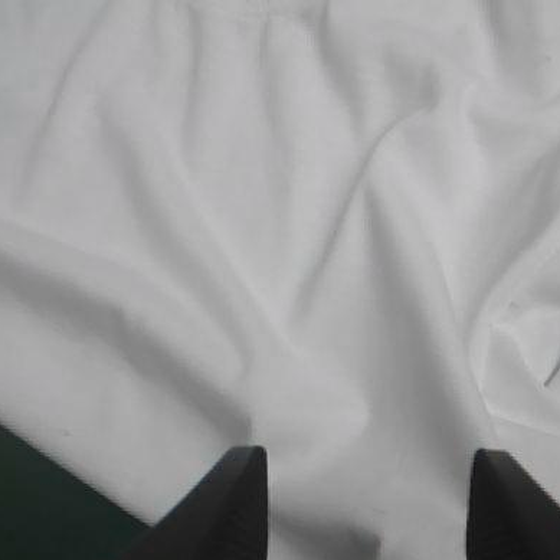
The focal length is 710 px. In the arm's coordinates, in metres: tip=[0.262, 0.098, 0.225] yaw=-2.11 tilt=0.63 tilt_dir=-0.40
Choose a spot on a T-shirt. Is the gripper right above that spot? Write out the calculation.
T-shirt: pixel (377, 216)
Where the gripper would land: (396, 500)
Gap right in the picture ≈ -0.009 m
Gap up in the picture ≈ 0.111 m
Picture right, in the arm's axes = (cos(yaw), sin(yaw)) = (cos(-2.11), sin(-2.11)) = (-0.513, -0.858)
Picture up, in the arm's axes = (-sin(yaw), cos(yaw)) = (0.858, -0.513)
Move = gap right × picture right + gap up × picture up = -0.009 × (-0.513, -0.858) + 0.111 × (0.858, -0.513) = (0.100, -0.049) m
New position = tip + move = (0.262, 0.098) + (0.100, -0.049) = (0.362, 0.049) m
Distance to move = √(0.100² + (-0.049)²) = 0.111 m
Lined up (within 0.02 m)? 0.111 ≥ 0.02, so no
